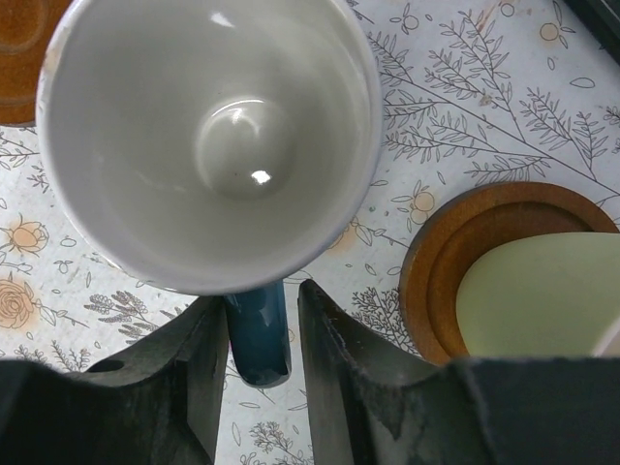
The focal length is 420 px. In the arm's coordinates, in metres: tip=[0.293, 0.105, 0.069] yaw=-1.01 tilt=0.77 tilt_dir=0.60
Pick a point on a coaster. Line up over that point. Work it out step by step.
Coaster: at (500, 213)
Spot straight below the gripper: (264, 288)
Offset right in the image ≈ 0.110 m
Offset up in the image ≈ 0.023 m
Image right, in the arm's axes = (cos(yaw), sin(yaw)) = (cos(-1.01), sin(-1.01)) = (0.532, -0.847)
Image up, in the arm's axes = (-sin(yaw), cos(yaw)) = (0.847, 0.532)
Move = offset right × image right + offset up × image up = 0.110 × (0.532, -0.847) + 0.023 × (0.847, 0.532) = (0.078, -0.081) m
New position = tip + move = (0.293, 0.105) + (0.078, -0.081) = (0.371, 0.024) m
Length of the move = √(0.078² + (-0.081)²) = 0.112 m
Lined up before moving (within 0.02 m)? 0.112 ≥ 0.02, so no
